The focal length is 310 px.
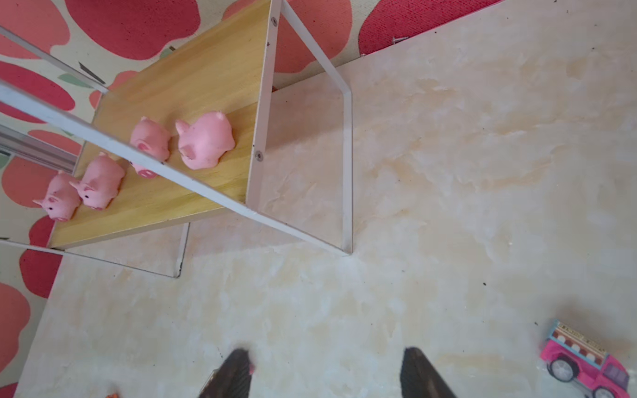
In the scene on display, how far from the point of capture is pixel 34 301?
69.1 cm

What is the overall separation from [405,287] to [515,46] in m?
0.26

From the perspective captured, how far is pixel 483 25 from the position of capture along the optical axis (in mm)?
339

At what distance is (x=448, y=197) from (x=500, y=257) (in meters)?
0.07

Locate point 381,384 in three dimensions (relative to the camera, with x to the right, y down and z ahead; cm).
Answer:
(5.7, 15.5, 28.2)

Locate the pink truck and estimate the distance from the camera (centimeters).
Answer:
[585, 368], 19.8 centimeters

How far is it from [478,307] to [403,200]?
0.11m

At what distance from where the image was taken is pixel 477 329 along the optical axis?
10.15 inches

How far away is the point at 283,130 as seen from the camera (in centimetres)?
45.4

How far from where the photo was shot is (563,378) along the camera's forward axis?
200 millimetres

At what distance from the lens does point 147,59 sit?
48.3 centimetres

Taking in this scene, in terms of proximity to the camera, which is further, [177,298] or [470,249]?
[177,298]

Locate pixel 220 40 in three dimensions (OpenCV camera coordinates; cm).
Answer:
(-9.6, -14.5, 30.0)

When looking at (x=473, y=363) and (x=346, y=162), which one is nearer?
(x=473, y=363)

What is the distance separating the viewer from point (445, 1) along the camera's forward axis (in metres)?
0.37

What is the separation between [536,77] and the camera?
293 mm

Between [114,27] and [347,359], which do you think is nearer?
[347,359]

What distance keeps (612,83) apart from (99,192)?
1.523 ft
